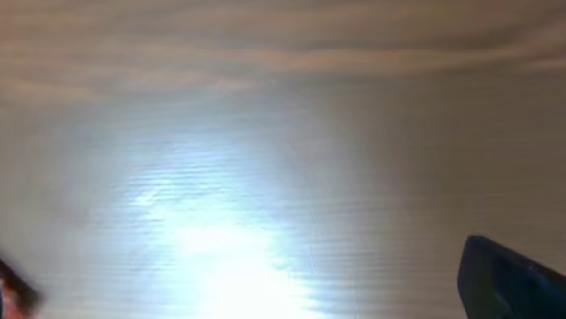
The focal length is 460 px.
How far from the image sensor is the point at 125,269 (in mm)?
321

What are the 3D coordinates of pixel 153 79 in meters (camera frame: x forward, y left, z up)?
(0.272, 0.080, 0.049)

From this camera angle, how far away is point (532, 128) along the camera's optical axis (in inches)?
11.51

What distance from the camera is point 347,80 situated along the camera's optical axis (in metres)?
0.277

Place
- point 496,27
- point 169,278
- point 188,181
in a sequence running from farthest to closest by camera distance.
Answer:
point 169,278, point 188,181, point 496,27

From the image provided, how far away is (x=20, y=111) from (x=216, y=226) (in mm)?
152

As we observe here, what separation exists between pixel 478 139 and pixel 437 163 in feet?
0.089

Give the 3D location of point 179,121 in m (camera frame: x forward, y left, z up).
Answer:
(0.283, 0.066, 0.024)

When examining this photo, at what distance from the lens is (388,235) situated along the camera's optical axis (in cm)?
31.6

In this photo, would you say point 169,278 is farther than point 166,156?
Yes

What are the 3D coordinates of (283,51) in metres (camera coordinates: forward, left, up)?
(0.270, 0.001, 0.064)

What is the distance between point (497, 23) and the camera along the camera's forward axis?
0.269 meters

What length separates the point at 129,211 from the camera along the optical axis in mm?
304

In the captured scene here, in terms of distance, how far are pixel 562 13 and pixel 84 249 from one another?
13.04 inches

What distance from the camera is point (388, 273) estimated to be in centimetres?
32.6

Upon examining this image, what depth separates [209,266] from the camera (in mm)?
321

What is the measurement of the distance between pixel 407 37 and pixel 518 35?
61mm

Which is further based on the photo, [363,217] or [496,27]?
[363,217]

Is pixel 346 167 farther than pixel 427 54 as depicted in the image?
Yes

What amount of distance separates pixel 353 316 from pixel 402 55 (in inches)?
7.21

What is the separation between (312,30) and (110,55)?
12.4cm

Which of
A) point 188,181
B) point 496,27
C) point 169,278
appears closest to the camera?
point 496,27

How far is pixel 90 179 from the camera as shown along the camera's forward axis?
0.295m
